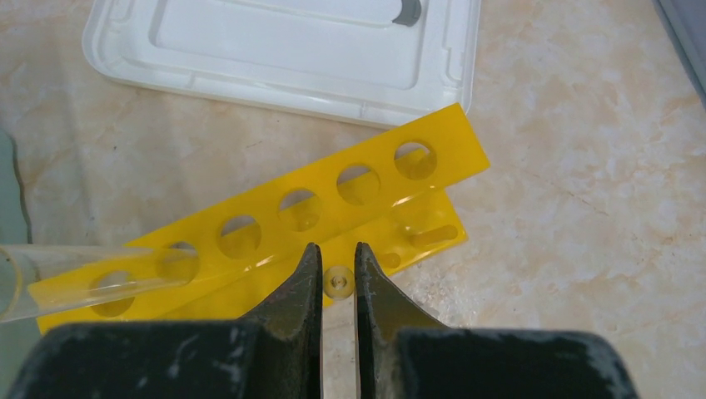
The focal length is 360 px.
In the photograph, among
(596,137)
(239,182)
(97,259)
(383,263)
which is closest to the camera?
(97,259)

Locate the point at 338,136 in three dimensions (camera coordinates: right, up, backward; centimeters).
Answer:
(-1.1, 5.0, -27.9)

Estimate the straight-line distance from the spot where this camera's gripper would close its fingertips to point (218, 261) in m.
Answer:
0.065

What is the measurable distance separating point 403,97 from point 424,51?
0.149 feet

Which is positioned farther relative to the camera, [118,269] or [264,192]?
[264,192]

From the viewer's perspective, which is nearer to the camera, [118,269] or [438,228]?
[118,269]

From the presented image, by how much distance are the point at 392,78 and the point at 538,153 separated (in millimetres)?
131

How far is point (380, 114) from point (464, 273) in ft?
0.444

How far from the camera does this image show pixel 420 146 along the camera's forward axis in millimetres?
191

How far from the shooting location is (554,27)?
306 millimetres

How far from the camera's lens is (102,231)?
0.259m

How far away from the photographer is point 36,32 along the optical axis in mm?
282

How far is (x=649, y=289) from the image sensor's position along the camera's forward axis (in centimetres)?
27.0

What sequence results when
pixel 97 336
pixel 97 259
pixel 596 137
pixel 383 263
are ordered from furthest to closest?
1. pixel 596 137
2. pixel 383 263
3. pixel 97 259
4. pixel 97 336

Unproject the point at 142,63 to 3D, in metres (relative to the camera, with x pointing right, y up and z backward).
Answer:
(-0.163, 0.107, -0.276)

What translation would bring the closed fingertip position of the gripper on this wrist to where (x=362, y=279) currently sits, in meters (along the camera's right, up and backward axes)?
(0.007, -0.002, 0.046)

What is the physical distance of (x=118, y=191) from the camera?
0.264 meters

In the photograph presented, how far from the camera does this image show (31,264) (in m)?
0.080

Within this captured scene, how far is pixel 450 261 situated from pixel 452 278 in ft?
0.042

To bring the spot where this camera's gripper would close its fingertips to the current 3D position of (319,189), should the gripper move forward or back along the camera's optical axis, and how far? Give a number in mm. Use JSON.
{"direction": "forward", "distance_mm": 29}

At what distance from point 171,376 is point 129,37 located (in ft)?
1.075

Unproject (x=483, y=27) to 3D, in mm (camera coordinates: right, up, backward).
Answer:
(110, 148, -303)

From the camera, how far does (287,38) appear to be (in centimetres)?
28.9

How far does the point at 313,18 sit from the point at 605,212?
28.0 cm

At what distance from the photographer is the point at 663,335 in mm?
265

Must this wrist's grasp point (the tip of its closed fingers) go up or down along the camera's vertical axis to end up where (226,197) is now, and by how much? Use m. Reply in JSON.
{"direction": "up", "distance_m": 0.024}

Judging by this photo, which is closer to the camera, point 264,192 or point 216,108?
point 264,192
